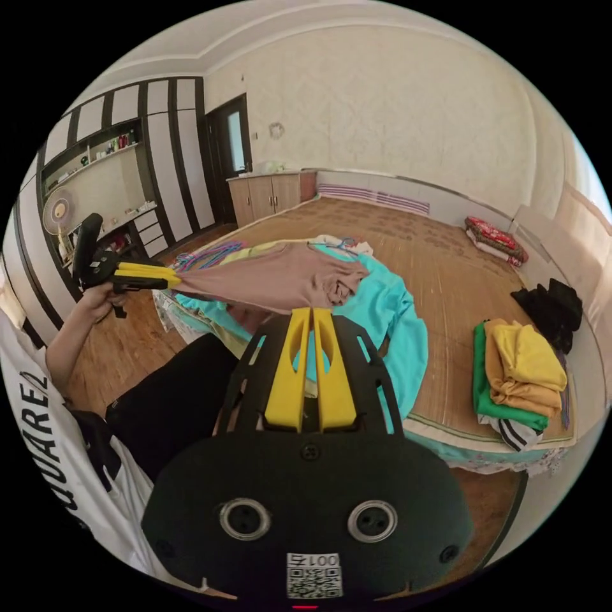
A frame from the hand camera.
### Tell which is farther away: the spot at <312, 189> or the spot at <450, 430>.
Farther: the spot at <312, 189>

### Distance of the spot at <396, 204> from the lens, in cm?
162 cm.

### Report the depth value at the spot at <208, 240>. (in cm)
Estimated at 262 cm.

### What's the camera depth reading for the spot at <438, 452>, in cm?
Roughly 27 cm from the viewpoint.

### Which of these is closer to the viewer: the spot at <424, 203> or the spot at <265, 231>?
Should be the spot at <265, 231>.

